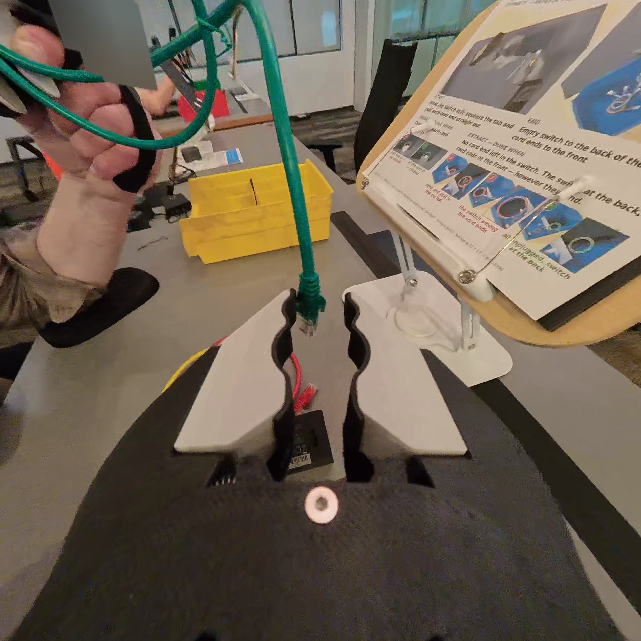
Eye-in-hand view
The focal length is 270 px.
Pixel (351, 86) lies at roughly 447.1 cm from the camera.
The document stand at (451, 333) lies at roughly 37.9 cm from the camera.
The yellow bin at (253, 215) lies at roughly 49.3 cm from the camera.
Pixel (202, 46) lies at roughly 365.1 cm from the camera.
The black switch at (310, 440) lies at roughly 27.2 cm from the camera.
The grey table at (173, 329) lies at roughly 43.2 cm from the camera.
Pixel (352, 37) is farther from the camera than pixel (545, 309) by 389.7 cm.
